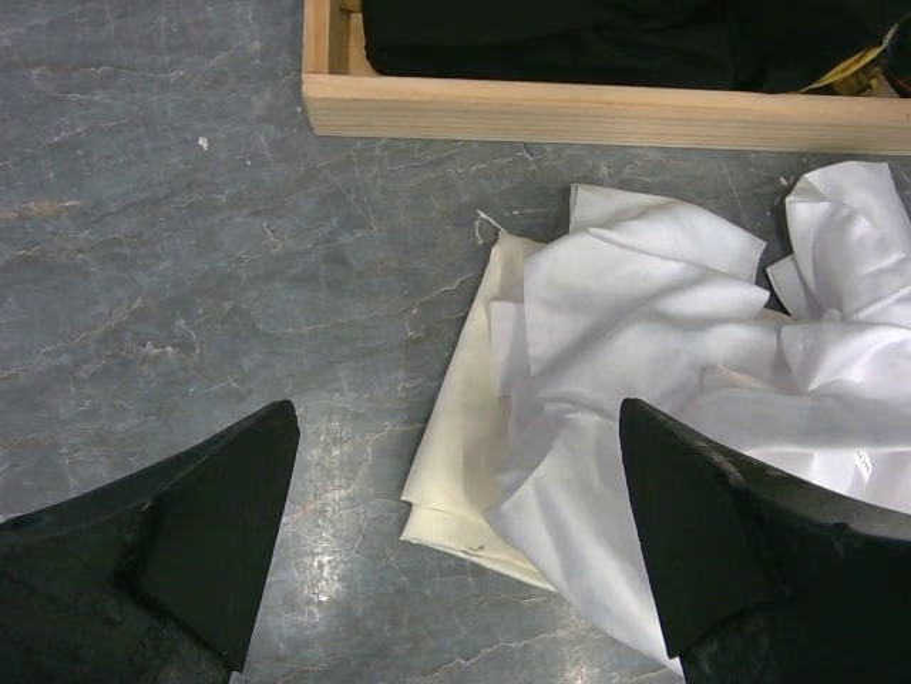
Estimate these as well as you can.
Side of the fabric at pixel (773, 46) with respect to the end effector: left or right?
Hmm, right.

Distance the end effector must still advance to come level with the fabric at pixel (773, 46)?
28.0 cm more.

